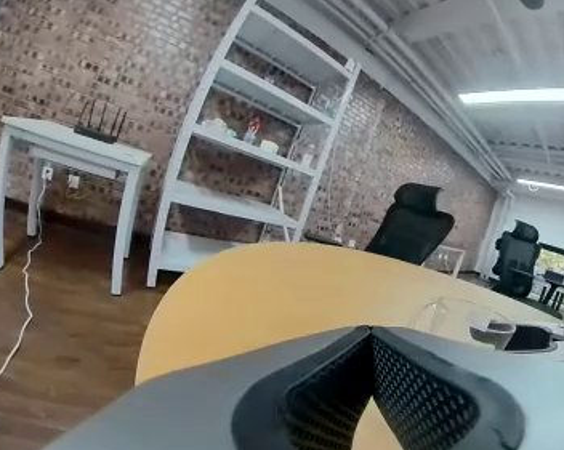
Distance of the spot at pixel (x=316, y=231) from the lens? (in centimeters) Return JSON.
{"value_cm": 269}
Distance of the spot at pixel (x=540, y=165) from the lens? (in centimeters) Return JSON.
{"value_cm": 252}
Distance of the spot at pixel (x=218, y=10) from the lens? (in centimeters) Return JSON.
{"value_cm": 170}
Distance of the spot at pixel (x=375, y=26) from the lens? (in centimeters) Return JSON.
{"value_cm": 175}
